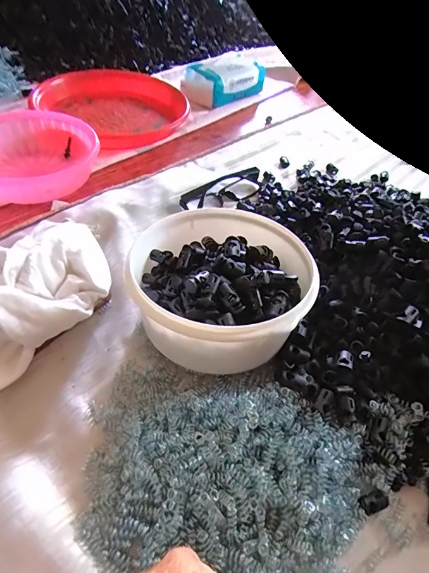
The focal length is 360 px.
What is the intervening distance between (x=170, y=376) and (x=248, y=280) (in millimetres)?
108

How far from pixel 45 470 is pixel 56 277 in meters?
0.156

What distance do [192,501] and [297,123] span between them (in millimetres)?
655

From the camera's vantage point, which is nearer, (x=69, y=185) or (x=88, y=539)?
(x=88, y=539)

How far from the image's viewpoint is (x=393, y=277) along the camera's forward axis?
316mm

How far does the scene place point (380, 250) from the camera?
33.7cm

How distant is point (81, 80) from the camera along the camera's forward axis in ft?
2.267

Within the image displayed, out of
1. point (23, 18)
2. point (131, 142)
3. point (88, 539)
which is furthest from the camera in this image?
point (23, 18)

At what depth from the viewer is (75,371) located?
319 mm

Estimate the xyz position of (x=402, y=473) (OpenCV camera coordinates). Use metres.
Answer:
(0.144, 0.143, 0.273)

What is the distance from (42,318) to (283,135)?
0.525m

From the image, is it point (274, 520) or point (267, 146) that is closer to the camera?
point (274, 520)

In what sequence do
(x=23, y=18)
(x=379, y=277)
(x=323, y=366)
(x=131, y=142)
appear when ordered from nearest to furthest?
(x=323, y=366), (x=379, y=277), (x=131, y=142), (x=23, y=18)

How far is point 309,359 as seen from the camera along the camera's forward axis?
1.002 feet

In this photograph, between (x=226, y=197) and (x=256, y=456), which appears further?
(x=226, y=197)

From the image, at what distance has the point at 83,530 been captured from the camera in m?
0.238

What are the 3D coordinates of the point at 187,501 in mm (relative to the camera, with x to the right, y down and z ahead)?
(-18, 146, 245)

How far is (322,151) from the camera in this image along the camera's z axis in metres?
0.608

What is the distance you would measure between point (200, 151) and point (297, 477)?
0.500 metres

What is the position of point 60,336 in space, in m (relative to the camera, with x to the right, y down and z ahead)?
(-0.146, 0.047, 0.341)

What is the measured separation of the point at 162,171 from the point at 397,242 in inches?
13.32

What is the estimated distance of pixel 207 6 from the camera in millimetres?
959

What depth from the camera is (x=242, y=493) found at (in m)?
0.246
